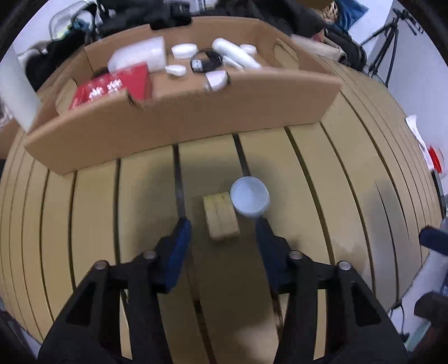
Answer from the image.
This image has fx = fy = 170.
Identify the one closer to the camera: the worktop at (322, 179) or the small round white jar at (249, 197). the small round white jar
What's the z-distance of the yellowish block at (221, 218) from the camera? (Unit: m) 0.12 meters
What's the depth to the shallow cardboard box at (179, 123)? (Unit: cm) 13 centimeters
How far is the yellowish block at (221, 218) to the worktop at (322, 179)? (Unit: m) 0.11 meters
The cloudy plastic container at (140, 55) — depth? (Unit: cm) 17 centimeters
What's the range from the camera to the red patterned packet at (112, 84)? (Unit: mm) 144 millimeters
